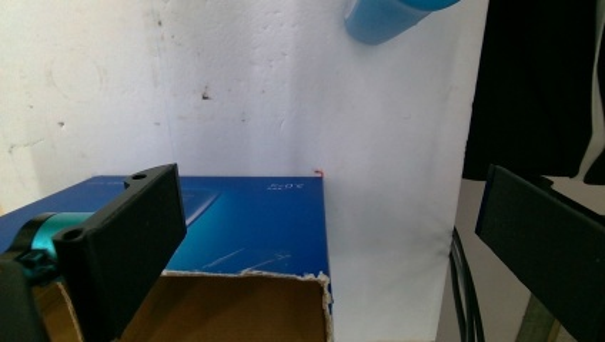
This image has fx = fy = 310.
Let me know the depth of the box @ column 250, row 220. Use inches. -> 8.9 in.
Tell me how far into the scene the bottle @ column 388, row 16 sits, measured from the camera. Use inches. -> 6.5 in.
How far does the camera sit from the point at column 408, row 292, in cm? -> 35.8 cm.
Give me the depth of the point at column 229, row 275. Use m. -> 0.166 m.
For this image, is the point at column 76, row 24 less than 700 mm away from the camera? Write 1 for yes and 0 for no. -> 1
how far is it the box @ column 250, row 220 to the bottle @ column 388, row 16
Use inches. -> 6.2 in.
